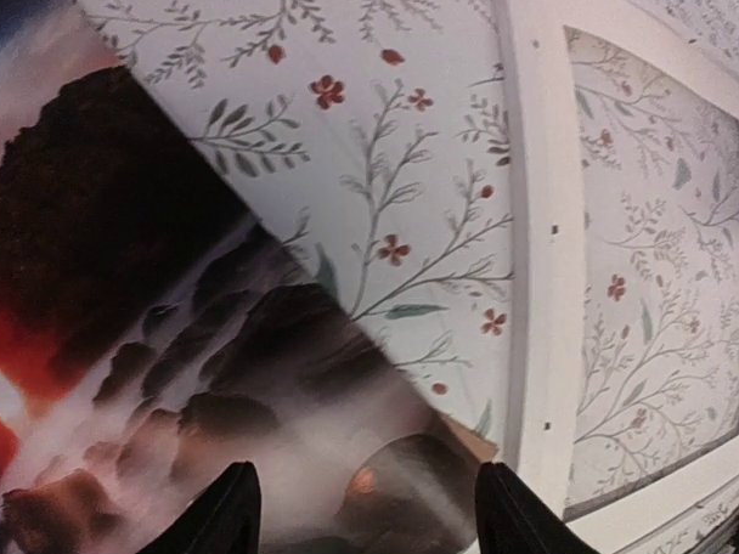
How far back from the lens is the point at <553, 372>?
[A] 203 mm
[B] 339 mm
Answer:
A
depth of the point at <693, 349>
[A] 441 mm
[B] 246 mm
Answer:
B
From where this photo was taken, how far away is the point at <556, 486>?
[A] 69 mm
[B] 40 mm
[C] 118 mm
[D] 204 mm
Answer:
D
